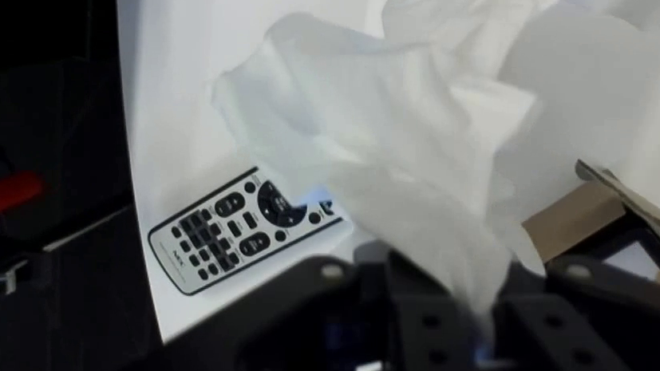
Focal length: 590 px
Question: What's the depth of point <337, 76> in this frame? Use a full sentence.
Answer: The image puts point <337, 76> at a depth of 14.6 centimetres.

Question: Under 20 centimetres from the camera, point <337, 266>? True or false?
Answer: true

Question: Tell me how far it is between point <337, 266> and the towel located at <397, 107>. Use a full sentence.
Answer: A string stretched from point <337, 266> to the towel located at <397, 107> would measure 4.1 centimetres.

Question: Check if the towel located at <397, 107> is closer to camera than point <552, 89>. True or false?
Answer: true

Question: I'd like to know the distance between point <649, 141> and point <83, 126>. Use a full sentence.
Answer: Point <83, 126> lies at a distance from point <649, 141> of about 125.4 centimetres.

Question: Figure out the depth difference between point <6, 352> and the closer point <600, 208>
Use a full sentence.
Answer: Depth-wise, point <6, 352> exceeds point <600, 208> by 136.3 centimetres.

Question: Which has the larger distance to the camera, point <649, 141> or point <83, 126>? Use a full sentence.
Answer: For point <649, 141> versus point <83, 126>, the deeper object is point <83, 126>.

